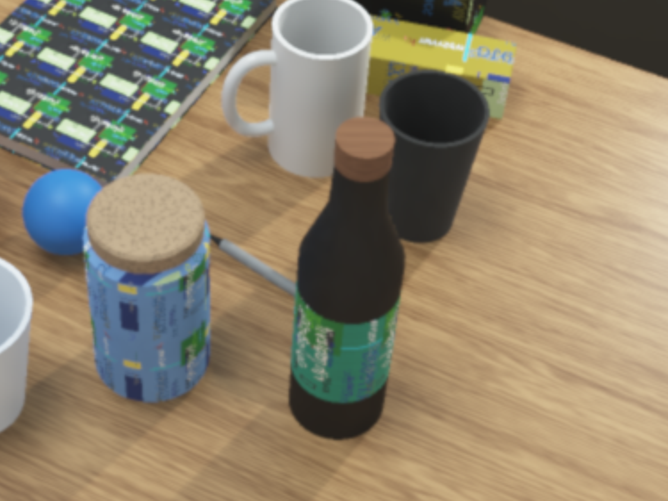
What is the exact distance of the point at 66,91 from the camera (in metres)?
1.051

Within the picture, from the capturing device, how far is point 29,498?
2.789ft

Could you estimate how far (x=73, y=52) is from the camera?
3.540ft

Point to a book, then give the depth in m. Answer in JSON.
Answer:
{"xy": [109, 56], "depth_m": 1.079}

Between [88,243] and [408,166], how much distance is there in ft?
0.736

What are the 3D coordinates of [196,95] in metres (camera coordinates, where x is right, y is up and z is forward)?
(-0.102, 0.115, 1.075)

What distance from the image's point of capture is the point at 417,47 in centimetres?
107.3

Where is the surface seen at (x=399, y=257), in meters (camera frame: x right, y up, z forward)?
(0.036, -0.004, 0.794)

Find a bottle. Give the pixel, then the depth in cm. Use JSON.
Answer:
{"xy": [348, 291], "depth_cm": 78.3}

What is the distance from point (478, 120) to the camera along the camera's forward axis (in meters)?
0.950

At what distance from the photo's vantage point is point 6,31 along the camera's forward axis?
1090mm

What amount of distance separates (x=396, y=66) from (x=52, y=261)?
0.955 feet

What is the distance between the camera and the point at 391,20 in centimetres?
109.1

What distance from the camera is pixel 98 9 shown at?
43.80 inches
